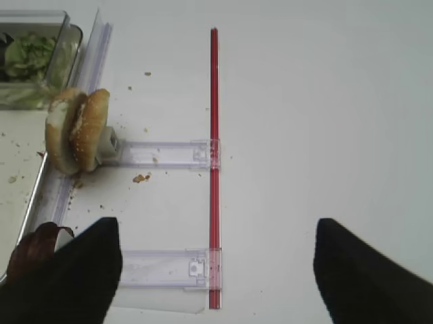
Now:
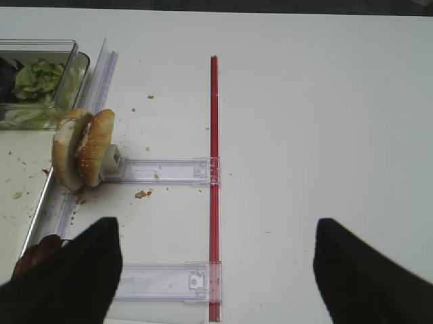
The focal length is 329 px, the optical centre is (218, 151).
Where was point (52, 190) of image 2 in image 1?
[48, 174]
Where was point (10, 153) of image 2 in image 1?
[3, 135]
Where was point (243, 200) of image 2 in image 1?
[244, 184]
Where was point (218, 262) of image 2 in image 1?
[219, 248]
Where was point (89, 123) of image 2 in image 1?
[83, 104]
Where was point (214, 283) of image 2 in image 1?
[214, 270]
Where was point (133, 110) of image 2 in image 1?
[129, 88]
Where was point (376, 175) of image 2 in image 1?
[382, 158]
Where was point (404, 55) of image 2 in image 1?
[416, 28]
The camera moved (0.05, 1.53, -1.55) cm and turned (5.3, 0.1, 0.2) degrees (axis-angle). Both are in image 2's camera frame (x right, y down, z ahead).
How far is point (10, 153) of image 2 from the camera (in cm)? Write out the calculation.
Same point in image 1: (3, 135)
Lens distortion: small
Corrected for the turn = (3, 135) rotated by (-5.3, -0.1, -0.2) degrees = (2, 166)
Parallax in y = 166 - 153 = 13 px
Pixels from centre = 166 - 151 = 15 px
Depth = (focal length × move down - pixels from centre × move ahead) / parallax = (329 × 1.53 - 15 × (-1.55)) / 13 = (503.37 - (-23.25)) / 13 = 526.62 / 13 = 40.5 cm
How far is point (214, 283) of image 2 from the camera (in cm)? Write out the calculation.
Same point in image 1: (214, 270)
Lens distortion: small
Corrected for the turn = (214, 270) rotated by (-5.3, -0.1, -0.2) degrees = (214, 306)
Parallax in y = 306 - 283 = 23 px
Pixels from centre = 306 - 151 = 155 px
Depth = (focal length × move down - pixels from centre × move ahead) / parallax = (329 × 1.53 - 155 × (-1.55)) / 23 = (503.37 - (-240.25)) / 23 = 743.62 / 23 = 32.3 cm
